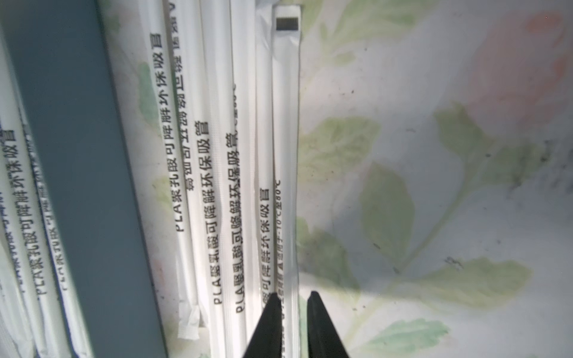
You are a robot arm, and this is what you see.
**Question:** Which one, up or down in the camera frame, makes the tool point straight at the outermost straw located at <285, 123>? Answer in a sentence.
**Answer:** Per the wrist feed, pointing the jaws at the outermost straw located at <285, 123> needs a move up.

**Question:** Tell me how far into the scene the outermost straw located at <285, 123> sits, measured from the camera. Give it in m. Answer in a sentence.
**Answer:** The outermost straw located at <285, 123> appears at a camera distance of 0.097 meters.

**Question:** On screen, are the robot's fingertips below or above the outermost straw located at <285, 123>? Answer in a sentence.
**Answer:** In the camera image, the robot's fingertips are below the outermost straw located at <285, 123>.

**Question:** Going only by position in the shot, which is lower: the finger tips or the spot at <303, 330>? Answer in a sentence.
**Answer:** The spot at <303, 330> is lower in the shot.

